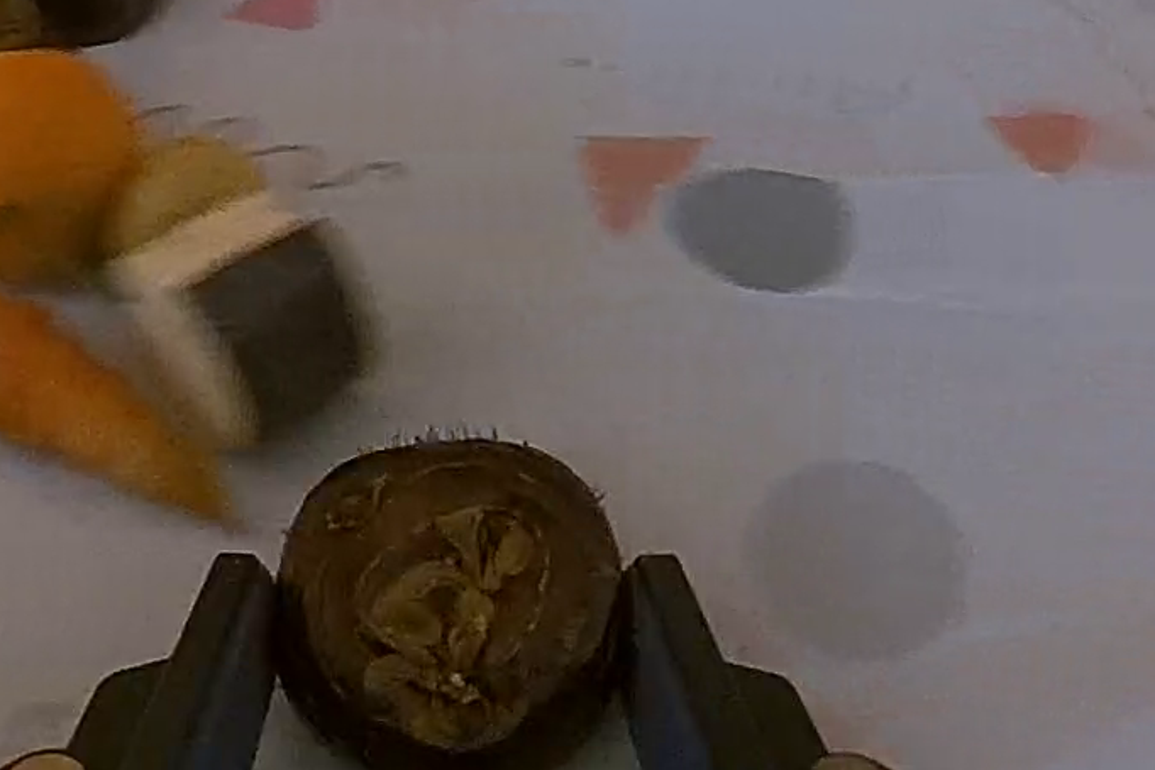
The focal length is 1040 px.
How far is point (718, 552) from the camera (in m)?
0.133
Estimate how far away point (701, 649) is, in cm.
9.4
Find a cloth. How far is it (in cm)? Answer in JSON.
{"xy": [1044, 195], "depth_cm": 17.1}
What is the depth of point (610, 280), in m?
0.166
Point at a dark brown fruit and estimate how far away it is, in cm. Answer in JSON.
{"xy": [451, 630], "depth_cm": 10.1}
